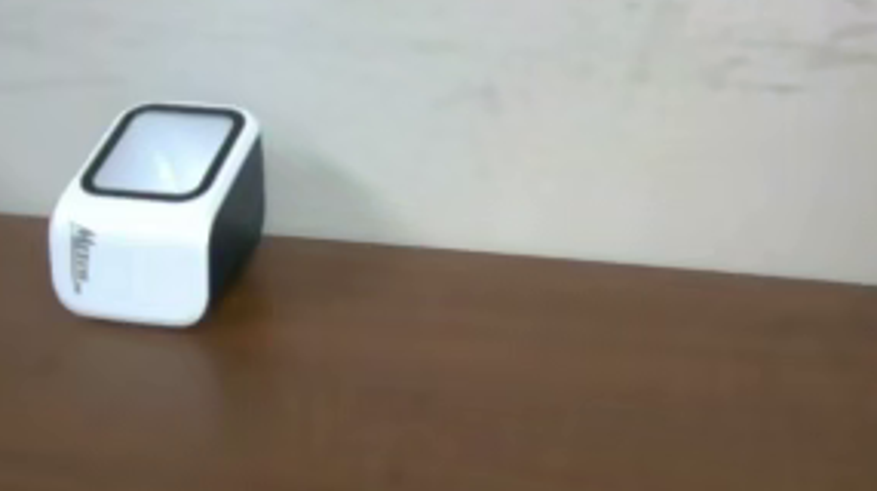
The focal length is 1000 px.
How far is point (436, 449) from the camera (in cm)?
44.0
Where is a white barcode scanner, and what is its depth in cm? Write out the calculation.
Location: (157, 216)
Edge pixels: (53, 216), (262, 216)
Apparent span = 262 - 53 = 209 px
Real span ≈ 11.6 cm
Distance = focal length · real span / apparent span = 1000 · 11.6 / 209 = 55.5 cm
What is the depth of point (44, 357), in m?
0.506
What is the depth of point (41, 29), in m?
0.621
